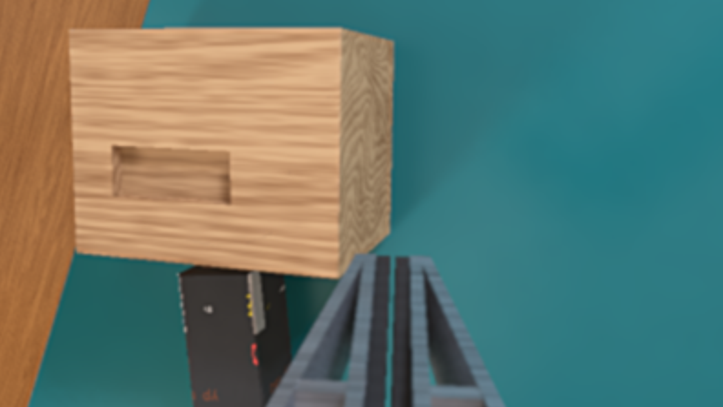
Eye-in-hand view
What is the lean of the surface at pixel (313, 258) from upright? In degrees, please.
90
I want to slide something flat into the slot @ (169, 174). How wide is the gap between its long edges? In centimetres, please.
1.6
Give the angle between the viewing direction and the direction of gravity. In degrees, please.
19
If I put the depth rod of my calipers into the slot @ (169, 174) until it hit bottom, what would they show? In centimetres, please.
0.5
